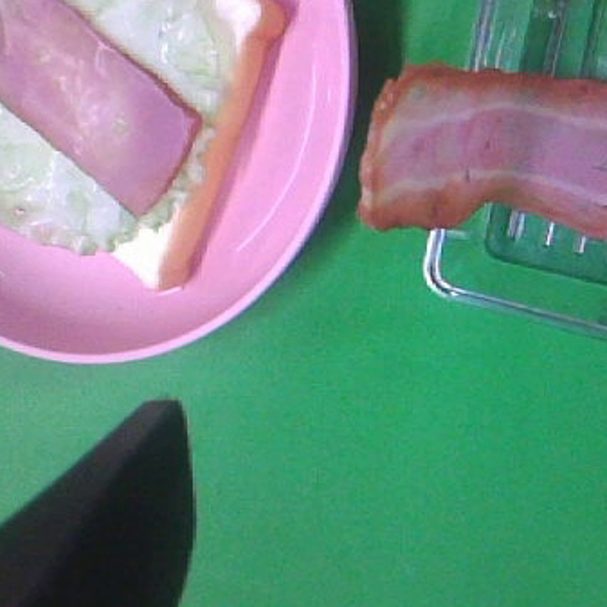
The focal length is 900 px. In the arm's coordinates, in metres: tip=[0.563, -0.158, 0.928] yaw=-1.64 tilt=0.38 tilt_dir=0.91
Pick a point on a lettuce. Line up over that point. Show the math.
Lettuce: at (22, 172)
Going straight down, the gripper lands at: (562, 235)
Gap right in the picture ≈ -0.187 m
Gap up in the picture ≈ 0.015 m
Picture right, in the arm's axes = (cos(yaw), sin(yaw)) = (cos(-1.64), sin(-1.64)) = (-0.069, -0.998)
Picture up, in the arm's axes = (-sin(yaw), cos(yaw)) = (0.998, -0.069)
Move = gap right × picture right + gap up × picture up = -0.187 × (-0.069, -0.998) + 0.015 × (0.998, -0.069) = (0.028, 0.186) m
Target = tip + move = (0.563, -0.158) + (0.028, 0.186) = (0.591, 0.028) m
Distance to move = √(0.028² + 0.186²) = 0.188 m
Already lined up (within 0.02 m)? 0.188 ≥ 0.02, so no
